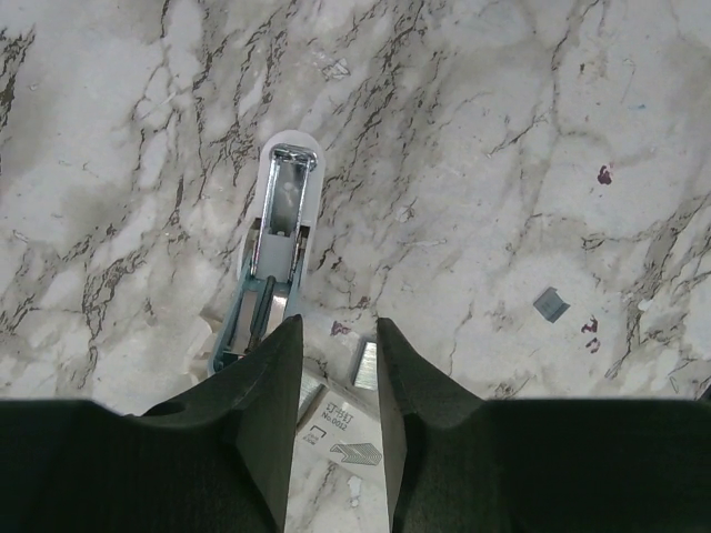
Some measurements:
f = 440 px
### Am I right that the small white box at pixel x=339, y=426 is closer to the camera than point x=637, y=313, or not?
Yes.

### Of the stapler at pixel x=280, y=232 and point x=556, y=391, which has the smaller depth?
The stapler at pixel x=280, y=232 sits closer.

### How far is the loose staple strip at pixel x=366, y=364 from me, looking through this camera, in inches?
The camera is 8.2 inches from the loose staple strip at pixel x=366, y=364.

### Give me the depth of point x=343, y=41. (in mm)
Estimated at 184 millimeters.

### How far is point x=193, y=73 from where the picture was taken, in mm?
Its depth is about 176 millimeters.

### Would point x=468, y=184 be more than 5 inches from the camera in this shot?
Yes.

